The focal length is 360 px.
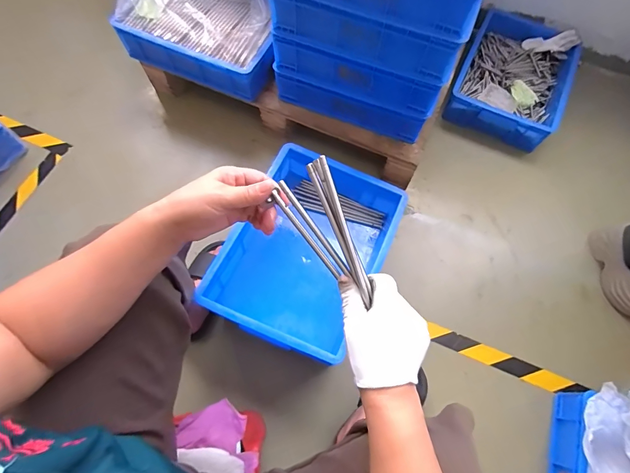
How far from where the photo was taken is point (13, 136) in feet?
3.509

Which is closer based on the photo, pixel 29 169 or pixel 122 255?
pixel 122 255

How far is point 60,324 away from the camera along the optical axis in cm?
36.2

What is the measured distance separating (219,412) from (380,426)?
38.1cm

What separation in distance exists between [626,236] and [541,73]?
0.575m

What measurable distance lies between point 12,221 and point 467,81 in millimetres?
1398

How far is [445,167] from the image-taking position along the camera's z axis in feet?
3.714

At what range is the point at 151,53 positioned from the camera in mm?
1027

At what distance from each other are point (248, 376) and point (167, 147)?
0.764 m

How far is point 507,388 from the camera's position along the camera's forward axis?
2.914 feet

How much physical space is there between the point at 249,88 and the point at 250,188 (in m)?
0.678

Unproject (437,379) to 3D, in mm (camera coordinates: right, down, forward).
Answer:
(313, 365, 916)

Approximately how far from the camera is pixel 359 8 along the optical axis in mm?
708

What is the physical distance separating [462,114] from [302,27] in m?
0.593

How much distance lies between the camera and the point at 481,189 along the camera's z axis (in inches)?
43.78

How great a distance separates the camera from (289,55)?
86.3cm

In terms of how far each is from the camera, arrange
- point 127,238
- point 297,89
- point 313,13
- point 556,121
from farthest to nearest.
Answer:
point 556,121 → point 297,89 → point 313,13 → point 127,238

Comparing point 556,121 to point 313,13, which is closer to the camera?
point 313,13

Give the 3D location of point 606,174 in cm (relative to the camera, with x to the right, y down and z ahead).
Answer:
(84.1, -17.8, 104.0)

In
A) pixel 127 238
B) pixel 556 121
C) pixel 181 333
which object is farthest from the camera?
pixel 556 121

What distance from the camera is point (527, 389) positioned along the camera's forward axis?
874mm

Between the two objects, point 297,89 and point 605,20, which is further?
point 605,20

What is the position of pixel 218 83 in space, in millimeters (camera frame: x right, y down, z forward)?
(-271, -430, 1014)
